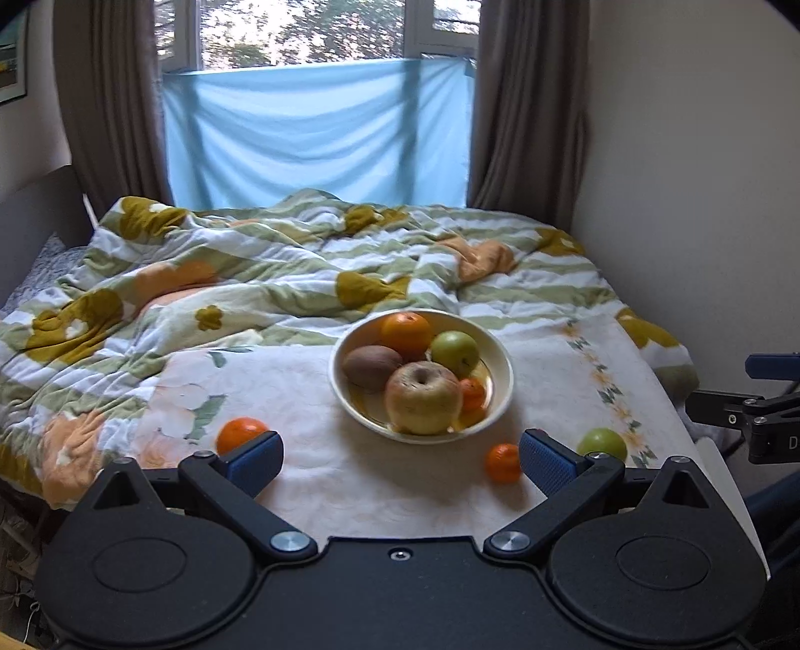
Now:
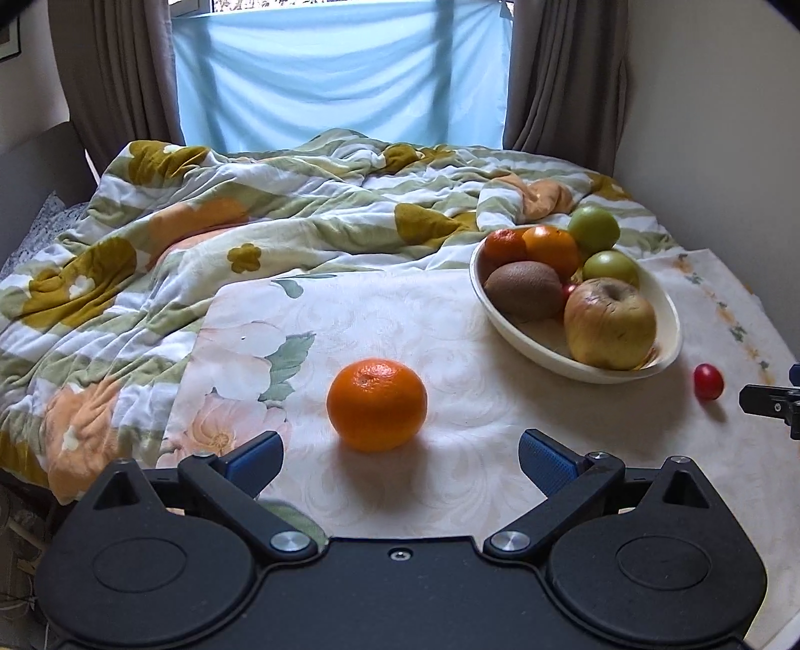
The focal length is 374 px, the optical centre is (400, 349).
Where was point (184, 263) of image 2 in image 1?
[160, 319]
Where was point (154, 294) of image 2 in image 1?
[136, 342]
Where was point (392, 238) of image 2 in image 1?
[333, 303]
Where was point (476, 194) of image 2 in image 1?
[418, 258]
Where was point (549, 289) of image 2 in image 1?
[382, 368]
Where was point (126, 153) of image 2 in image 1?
[118, 208]
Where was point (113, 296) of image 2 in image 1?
[103, 340]
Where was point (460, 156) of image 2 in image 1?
[414, 218]
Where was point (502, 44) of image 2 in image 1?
[466, 102]
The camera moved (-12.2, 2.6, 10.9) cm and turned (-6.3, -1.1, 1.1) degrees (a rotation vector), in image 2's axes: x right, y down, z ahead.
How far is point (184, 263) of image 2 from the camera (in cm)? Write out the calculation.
In image 1: (160, 319)
Lens distortion: too large to triangulate
Depth ≈ 61.3 cm
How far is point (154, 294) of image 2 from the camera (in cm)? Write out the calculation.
In image 1: (136, 342)
Lens distortion: too large to triangulate
Depth ≈ 61.5 cm
